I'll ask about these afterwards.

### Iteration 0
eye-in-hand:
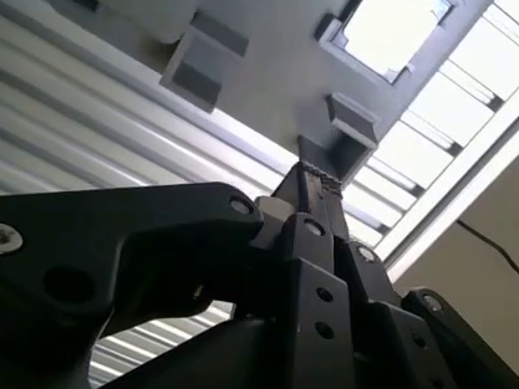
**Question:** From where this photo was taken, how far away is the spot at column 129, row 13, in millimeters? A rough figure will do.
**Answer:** ~161 mm

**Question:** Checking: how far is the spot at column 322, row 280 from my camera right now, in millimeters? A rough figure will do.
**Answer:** ~94 mm

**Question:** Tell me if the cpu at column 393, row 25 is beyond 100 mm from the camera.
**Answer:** yes

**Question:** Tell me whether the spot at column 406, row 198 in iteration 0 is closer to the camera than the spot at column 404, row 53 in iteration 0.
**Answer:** no

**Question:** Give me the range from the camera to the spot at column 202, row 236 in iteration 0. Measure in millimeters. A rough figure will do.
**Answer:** ~99 mm


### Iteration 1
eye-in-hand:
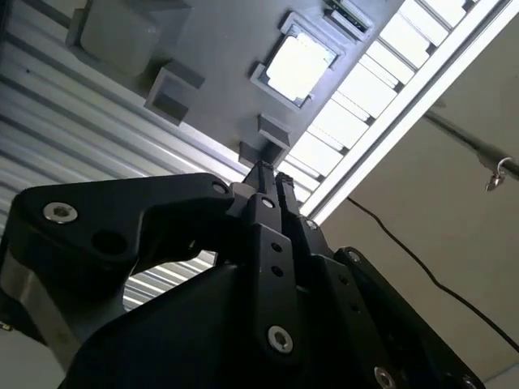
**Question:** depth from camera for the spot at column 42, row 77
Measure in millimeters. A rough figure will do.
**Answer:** ~295 mm

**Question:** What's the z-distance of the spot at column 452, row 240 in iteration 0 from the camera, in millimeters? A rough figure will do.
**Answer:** ~1353 mm


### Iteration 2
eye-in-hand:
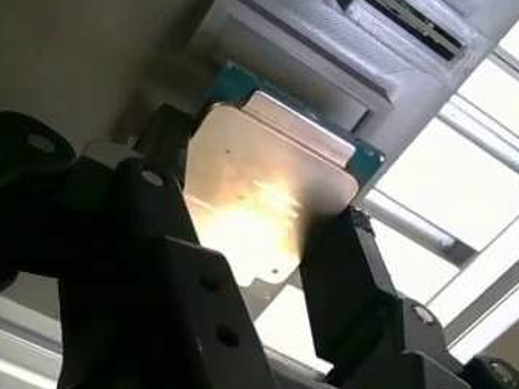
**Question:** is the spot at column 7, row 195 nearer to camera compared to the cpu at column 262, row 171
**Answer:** yes

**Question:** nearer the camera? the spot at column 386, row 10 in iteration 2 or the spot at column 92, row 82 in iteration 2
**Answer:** the spot at column 386, row 10 in iteration 2

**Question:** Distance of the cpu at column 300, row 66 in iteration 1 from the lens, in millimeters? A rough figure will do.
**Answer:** ~274 mm

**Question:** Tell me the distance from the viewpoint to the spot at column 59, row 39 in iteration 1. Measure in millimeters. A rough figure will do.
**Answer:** ~279 mm

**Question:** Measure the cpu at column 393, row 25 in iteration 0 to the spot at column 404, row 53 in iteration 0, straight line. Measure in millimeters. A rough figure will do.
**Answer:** ~17 mm

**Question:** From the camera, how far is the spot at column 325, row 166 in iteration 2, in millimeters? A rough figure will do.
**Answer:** ~144 mm

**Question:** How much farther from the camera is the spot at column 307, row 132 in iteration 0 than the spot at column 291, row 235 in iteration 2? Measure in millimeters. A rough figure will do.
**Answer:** 175 mm

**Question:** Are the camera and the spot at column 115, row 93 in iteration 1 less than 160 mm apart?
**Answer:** no

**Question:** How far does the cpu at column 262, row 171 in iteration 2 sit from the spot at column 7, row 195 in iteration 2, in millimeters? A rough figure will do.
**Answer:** ~62 mm

